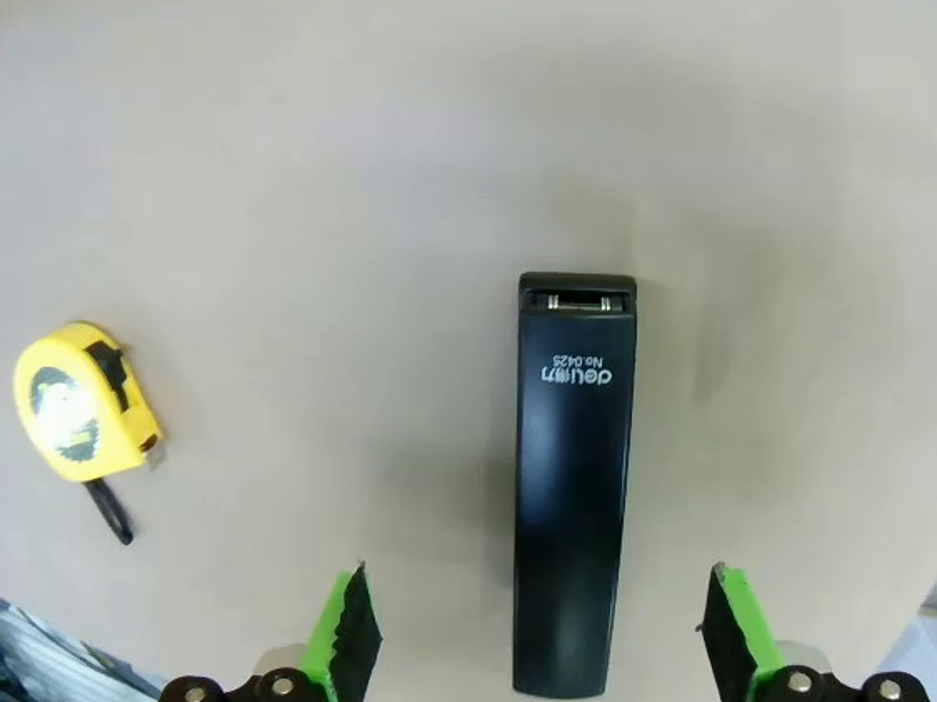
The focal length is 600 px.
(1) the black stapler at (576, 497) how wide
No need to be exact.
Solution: About 3 cm.
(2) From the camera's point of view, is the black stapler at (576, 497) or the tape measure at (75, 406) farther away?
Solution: The tape measure.
